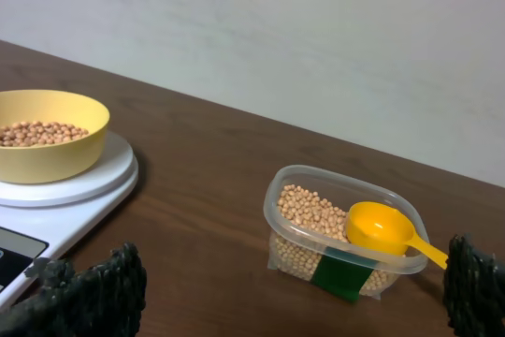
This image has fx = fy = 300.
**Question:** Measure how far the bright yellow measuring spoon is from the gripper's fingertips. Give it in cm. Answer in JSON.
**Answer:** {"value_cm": 22.3}

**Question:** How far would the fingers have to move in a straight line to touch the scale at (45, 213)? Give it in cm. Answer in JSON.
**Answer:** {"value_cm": 28.0}

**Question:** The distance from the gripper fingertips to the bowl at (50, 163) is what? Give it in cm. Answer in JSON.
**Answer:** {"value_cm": 25.4}

